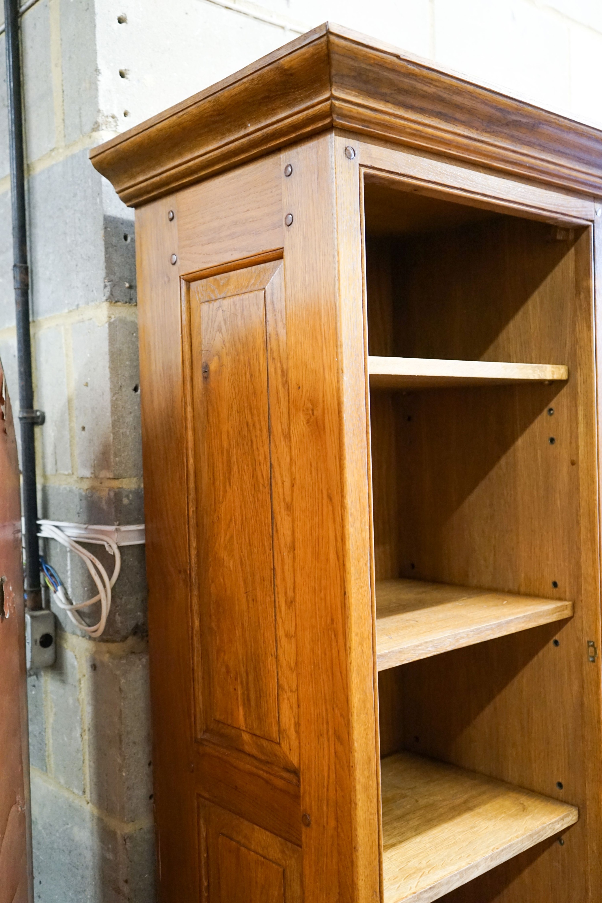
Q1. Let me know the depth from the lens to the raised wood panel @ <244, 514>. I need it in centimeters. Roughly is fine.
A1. 140 cm

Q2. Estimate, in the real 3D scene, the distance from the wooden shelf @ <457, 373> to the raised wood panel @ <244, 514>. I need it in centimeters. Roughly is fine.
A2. 29 cm

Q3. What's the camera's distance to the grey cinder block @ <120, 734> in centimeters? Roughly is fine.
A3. 158 cm

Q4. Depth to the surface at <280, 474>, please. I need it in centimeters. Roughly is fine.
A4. 135 cm

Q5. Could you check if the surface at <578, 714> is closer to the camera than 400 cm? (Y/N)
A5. Y

